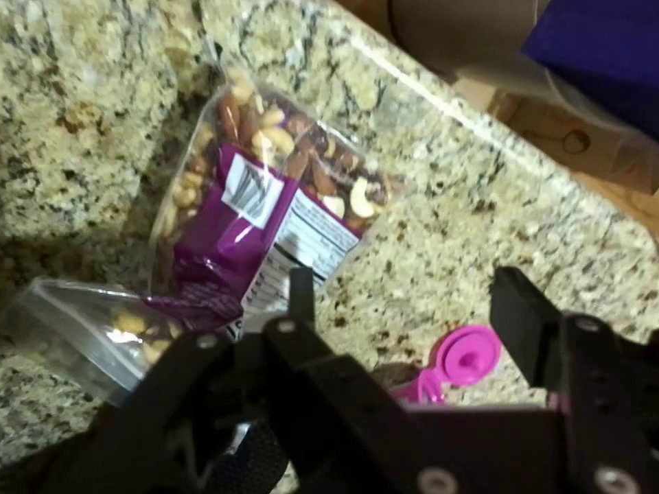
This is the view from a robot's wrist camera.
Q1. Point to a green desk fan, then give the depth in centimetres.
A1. I don't see any green desk fan in this image.

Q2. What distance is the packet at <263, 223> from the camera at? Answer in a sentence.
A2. From the lens, the packet at <263, 223> is about 24.4 centimetres away.

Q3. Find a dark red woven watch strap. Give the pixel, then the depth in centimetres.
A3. I'd need a view that shows the dark red woven watch strap, and this one doesn't.

